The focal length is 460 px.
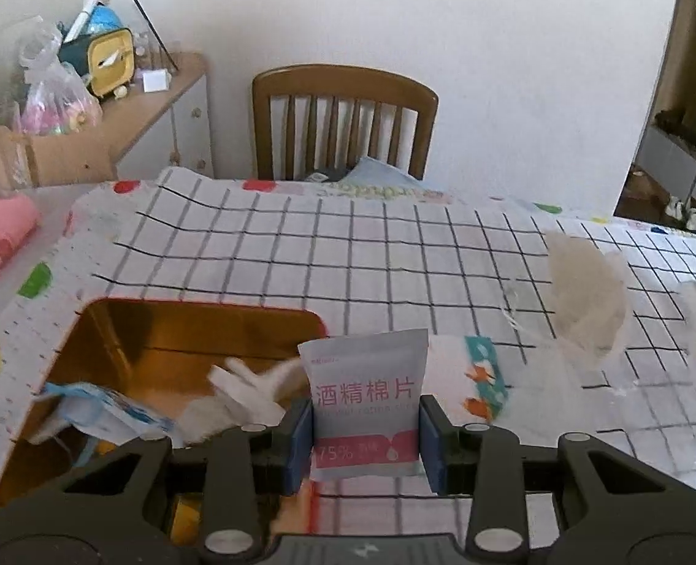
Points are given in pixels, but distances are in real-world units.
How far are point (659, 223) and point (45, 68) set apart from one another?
2.800 m

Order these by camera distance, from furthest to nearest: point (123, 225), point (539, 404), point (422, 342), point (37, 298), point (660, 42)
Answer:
point (660, 42) → point (123, 225) → point (37, 298) → point (539, 404) → point (422, 342)

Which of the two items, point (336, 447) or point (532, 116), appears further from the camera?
point (532, 116)

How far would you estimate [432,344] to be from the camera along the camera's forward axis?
34.8 cm

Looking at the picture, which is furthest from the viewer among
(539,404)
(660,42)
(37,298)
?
(660,42)

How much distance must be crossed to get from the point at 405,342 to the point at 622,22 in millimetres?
1334

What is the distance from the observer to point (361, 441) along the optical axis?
14.2cm

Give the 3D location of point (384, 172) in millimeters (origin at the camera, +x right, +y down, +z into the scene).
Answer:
(86, -261, 1067)

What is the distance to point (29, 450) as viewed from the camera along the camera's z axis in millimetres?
213

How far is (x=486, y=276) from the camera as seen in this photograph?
45.2 cm

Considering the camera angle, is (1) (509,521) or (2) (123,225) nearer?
(1) (509,521)

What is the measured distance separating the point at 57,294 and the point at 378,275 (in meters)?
0.324

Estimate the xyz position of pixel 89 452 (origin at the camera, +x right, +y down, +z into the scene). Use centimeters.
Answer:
(-17.7, 11.3, 26.0)

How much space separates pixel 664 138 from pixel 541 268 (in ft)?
9.147

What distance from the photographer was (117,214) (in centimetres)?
50.7

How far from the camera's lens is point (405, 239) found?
493 mm

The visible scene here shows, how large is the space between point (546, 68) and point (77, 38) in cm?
116.3

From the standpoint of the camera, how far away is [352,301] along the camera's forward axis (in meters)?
0.413

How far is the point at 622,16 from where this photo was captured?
3.109 feet

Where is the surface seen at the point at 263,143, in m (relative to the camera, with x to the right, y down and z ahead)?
(-0.219, -0.358, 1.134)

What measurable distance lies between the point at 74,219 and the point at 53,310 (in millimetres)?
152

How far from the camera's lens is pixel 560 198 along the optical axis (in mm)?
1330

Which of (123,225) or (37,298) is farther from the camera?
(123,225)
